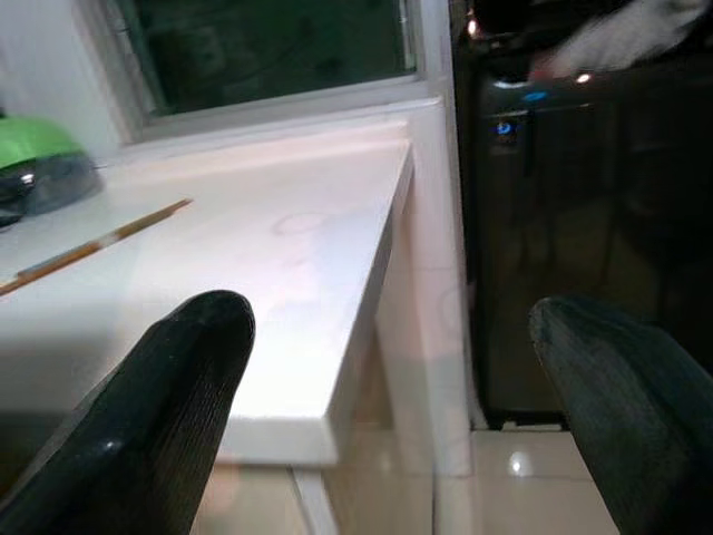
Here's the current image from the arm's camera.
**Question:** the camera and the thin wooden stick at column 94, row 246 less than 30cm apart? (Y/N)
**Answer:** N.

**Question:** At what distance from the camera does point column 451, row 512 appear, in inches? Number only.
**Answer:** 34.9

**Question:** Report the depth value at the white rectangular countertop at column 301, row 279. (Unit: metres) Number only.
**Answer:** 0.337

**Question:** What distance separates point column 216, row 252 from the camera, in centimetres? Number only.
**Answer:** 41.5

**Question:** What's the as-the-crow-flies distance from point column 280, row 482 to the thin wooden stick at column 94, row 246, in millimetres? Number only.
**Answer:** 355

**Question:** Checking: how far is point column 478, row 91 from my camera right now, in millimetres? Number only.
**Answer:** 766

